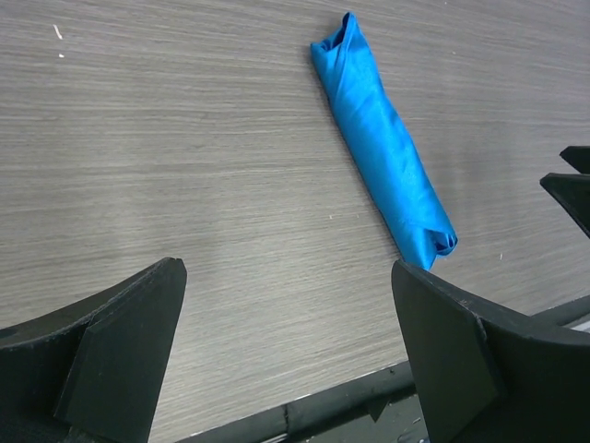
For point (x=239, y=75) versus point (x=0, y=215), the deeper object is point (x=239, y=75).
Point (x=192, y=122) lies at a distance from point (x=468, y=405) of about 12in.
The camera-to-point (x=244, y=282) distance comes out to 13in.
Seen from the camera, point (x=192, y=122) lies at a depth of 12in.
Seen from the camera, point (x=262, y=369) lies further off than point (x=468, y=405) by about 10in.
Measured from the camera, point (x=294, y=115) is 14in away.
